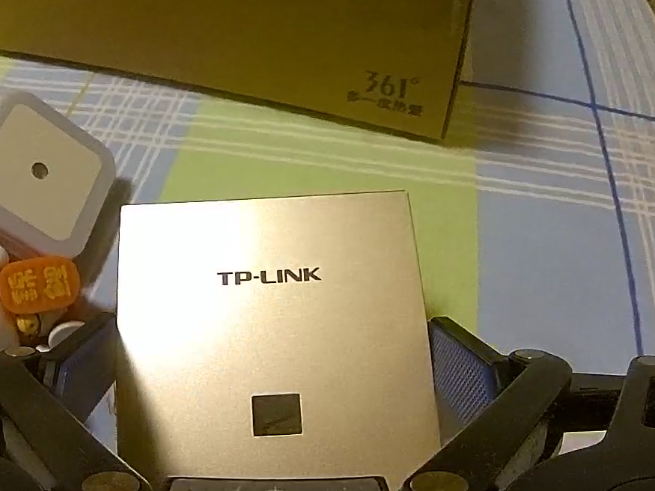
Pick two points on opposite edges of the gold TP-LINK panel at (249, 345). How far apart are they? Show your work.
Actual size ≈ 7.5 cm
Endpoints: (120, 353), (428, 336)
Apparent size = sqrt((428 - 120)^2 + (353 - 336)^2) = 308 px
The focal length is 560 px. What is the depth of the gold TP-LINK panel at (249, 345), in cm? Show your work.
Distance from the camera = focal length * actual size / apparent size = 560 * 7.5 / 308 = 13.6 cm
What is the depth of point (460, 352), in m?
0.11
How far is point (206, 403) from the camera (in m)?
0.12
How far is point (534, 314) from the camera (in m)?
0.21
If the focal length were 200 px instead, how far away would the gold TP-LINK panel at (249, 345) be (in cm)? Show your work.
Distance from the camera = focal length * actual size / apparent size = 200 * 7.5 / 308 = 4.9 cm
